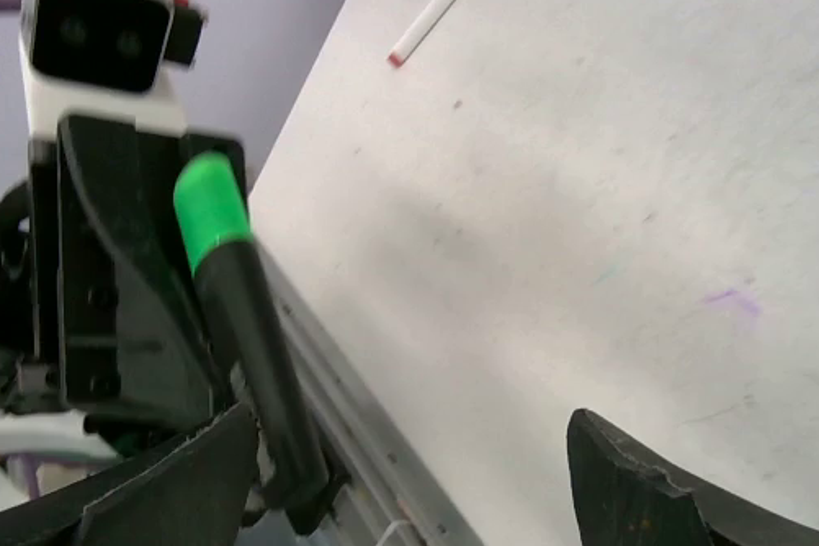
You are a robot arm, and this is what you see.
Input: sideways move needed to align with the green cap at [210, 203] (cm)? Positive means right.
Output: -6.0
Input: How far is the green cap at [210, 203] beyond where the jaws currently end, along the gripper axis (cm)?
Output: 6.8
